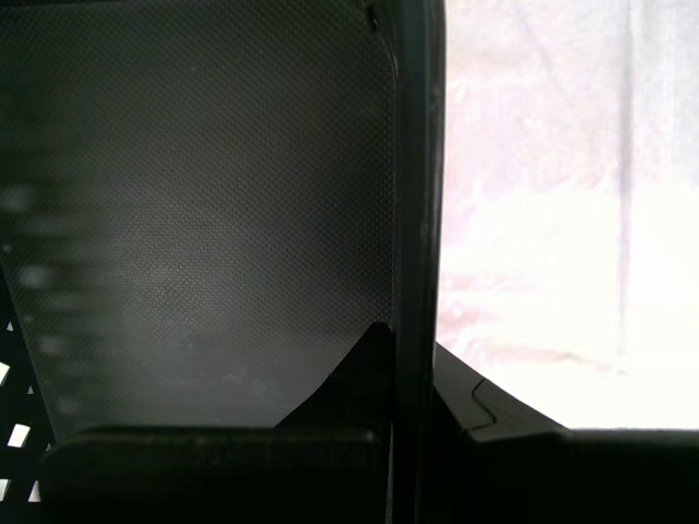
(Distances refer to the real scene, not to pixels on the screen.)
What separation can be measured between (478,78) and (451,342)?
22.0 cm

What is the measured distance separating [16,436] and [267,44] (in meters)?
0.187

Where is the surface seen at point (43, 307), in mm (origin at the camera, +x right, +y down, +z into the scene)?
(-129, 18, 171)

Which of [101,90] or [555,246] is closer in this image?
[101,90]

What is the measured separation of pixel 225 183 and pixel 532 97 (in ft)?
0.933

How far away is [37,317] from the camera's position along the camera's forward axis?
173mm

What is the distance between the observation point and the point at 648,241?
0.322 meters

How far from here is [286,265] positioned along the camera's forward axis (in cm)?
14.6

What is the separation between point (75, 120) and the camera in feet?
0.484

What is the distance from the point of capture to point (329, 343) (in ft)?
0.492

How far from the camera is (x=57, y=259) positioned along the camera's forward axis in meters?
0.164

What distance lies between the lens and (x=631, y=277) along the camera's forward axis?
0.326 meters

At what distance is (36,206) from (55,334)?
5.4 cm

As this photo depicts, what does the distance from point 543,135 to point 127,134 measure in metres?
0.301

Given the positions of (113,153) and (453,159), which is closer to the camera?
(113,153)

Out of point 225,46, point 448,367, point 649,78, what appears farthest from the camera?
point 649,78

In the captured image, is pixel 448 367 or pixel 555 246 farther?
pixel 555 246

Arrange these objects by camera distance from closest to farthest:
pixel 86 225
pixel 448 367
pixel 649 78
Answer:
pixel 448 367, pixel 86 225, pixel 649 78

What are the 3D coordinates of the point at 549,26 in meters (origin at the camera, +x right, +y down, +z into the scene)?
(0.151, -0.186, 0.326)

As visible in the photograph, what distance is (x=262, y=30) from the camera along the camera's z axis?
128 mm

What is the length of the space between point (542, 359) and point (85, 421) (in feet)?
1.038

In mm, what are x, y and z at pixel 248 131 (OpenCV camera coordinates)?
(-35, -43, 137)

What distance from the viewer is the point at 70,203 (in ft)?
0.513
